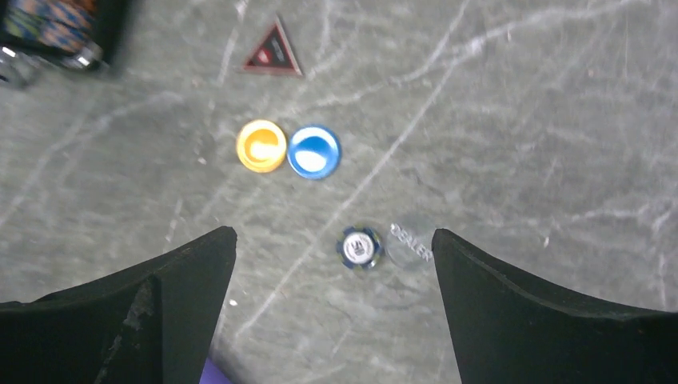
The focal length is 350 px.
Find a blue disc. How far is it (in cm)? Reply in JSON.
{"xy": [314, 148], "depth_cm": 32.7}
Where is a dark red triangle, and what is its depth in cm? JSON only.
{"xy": [272, 60], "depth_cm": 34.1}
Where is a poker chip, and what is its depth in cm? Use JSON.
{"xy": [359, 244], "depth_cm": 30.7}
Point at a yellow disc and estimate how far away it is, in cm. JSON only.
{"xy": [262, 142], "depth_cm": 33.4}
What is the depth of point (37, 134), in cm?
37.4
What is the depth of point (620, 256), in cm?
29.1
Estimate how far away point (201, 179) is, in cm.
34.5
